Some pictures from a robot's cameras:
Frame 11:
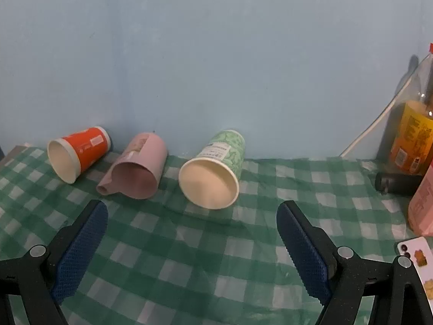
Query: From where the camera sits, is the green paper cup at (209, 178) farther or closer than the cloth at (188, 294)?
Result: Farther.
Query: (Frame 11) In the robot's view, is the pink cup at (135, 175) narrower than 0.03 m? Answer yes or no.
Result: No.
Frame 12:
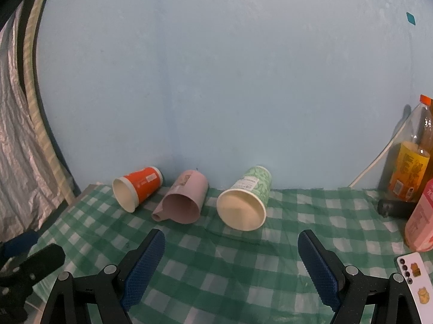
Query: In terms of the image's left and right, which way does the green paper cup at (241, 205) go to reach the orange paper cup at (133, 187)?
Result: Left.
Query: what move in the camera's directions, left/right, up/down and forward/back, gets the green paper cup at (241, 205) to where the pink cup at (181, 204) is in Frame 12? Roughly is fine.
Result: 0.12 m left, then 0.00 m up, then 0.00 m back.
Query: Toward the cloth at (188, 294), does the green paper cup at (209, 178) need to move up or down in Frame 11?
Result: Down.
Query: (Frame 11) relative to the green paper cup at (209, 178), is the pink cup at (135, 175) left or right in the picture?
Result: Left.
